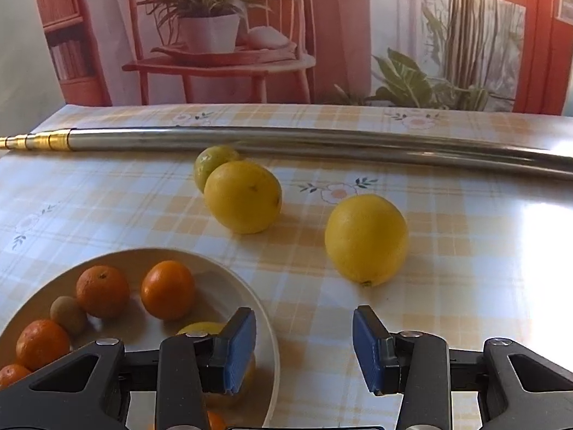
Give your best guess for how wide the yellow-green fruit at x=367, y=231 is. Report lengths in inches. I'd put it at 2.1 inches.
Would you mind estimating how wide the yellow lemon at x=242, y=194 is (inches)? roughly 2.3 inches
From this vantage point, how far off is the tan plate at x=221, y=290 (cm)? About 25.7 centimeters.
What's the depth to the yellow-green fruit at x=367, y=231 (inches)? Depth: 9.6 inches.
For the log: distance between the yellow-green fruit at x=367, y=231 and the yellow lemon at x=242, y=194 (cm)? Somewhere around 9.9 centimeters.
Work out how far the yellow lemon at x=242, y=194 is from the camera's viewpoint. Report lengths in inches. It's roughly 11.5 inches from the lens.
